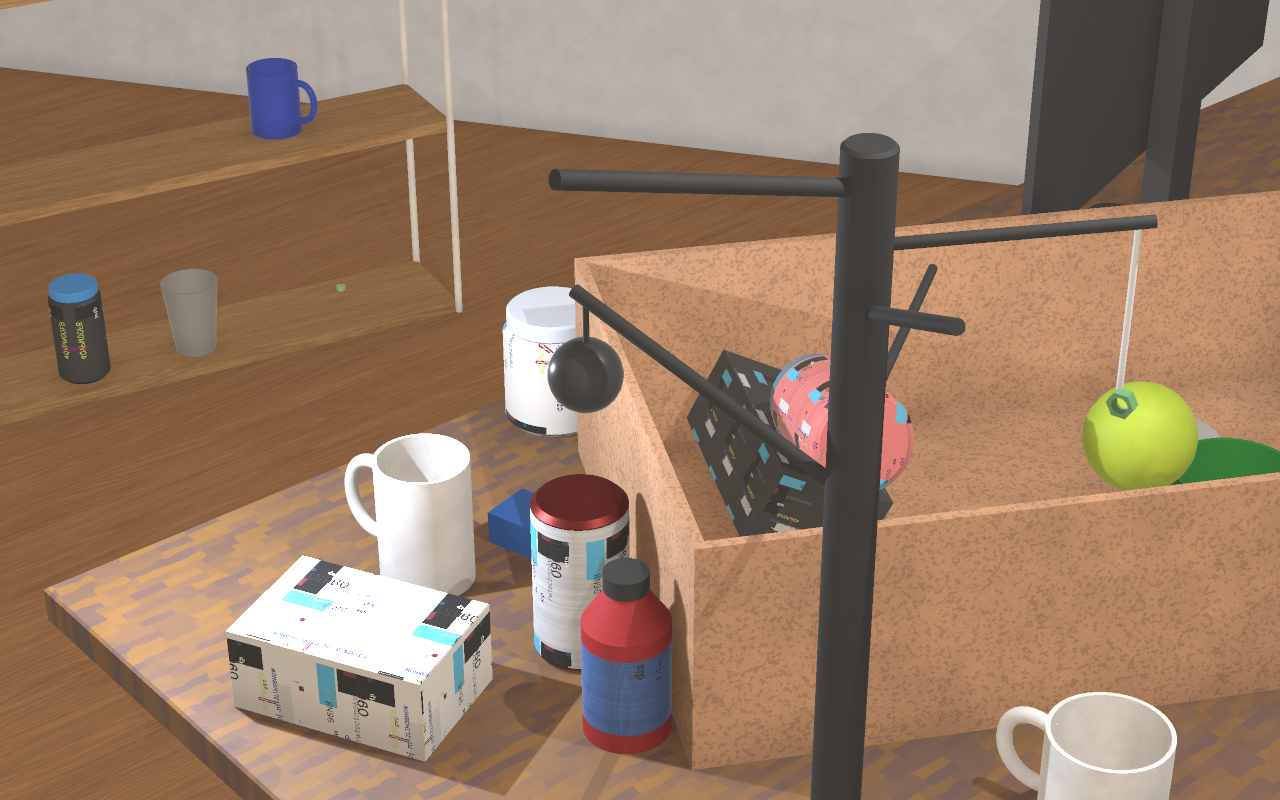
camera depth of the mug located at (1097, 743): 4.6ft.
lens-to-bottle located at (626, 662) distance: 4.7ft.
the ball located at (585, 375) range from camera: 4.0ft.
